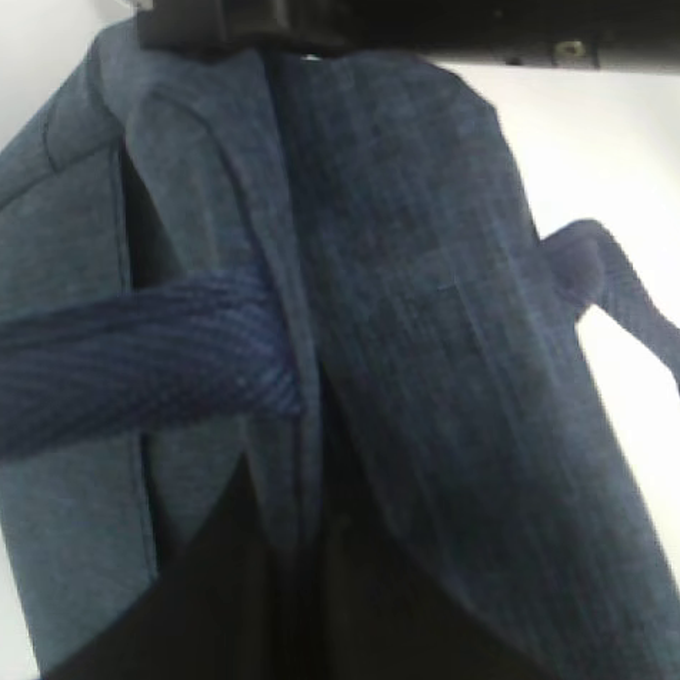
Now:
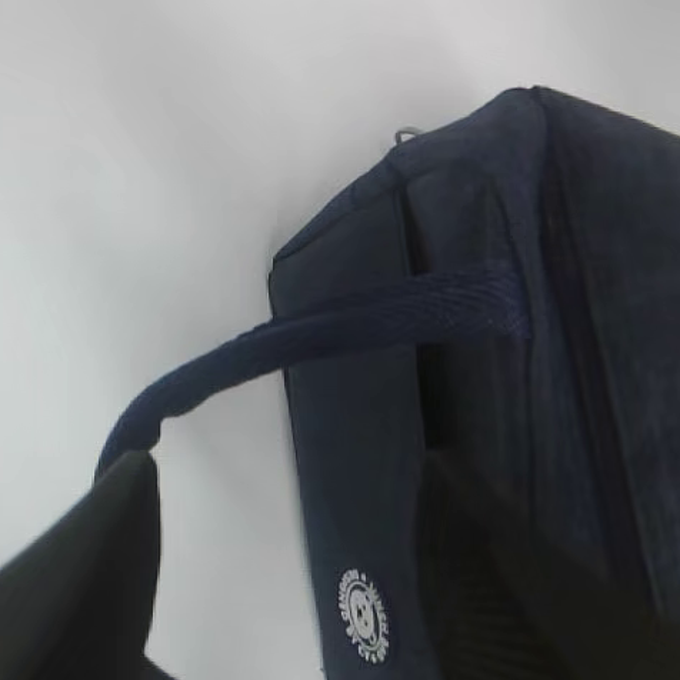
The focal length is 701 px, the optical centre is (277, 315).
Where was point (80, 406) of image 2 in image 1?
out of view
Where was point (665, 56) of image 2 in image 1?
out of view
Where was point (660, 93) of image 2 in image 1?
out of view
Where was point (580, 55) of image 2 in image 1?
out of view
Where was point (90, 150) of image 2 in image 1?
out of view
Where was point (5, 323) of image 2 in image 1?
out of view
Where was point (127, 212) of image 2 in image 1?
out of view
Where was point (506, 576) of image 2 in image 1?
on the gripper
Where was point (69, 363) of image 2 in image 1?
out of view
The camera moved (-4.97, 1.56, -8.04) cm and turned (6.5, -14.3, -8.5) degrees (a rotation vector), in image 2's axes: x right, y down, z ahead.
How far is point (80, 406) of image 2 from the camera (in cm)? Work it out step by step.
Match in image 1: out of view, so can't triangulate
Depth ~ 32.6 cm
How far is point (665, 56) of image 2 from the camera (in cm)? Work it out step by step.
Match in image 1: out of view, so can't triangulate
Depth ~ 37.9 cm
